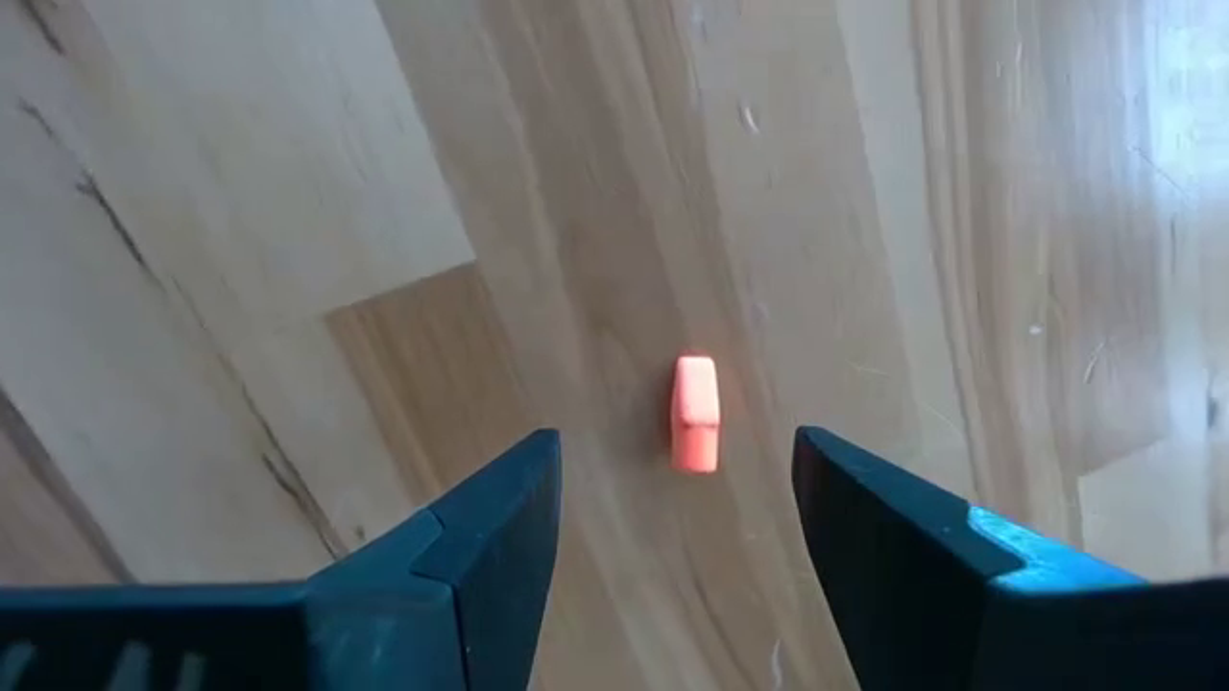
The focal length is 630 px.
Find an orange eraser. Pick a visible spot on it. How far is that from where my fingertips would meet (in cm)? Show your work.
Where the fingertips would meet: at (686, 452), depth ≈ 10.9 cm
Orange eraser: at (698, 404), depth ≈ 13.7 cm
Ahead = object depth - fingertip depth = 13.7 - 10.9 = 2.8 cm
Right of the fingertips ≈ 0.5 cm
Down from the fingertips ≈ -0.6 cm
Total distance = √(ahead² + right² + down²) = √(2.8² + 0.5² + (-0.6)²) = 2.9 cm
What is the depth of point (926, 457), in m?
0.161
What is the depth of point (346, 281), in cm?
12.1
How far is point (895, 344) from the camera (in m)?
0.151
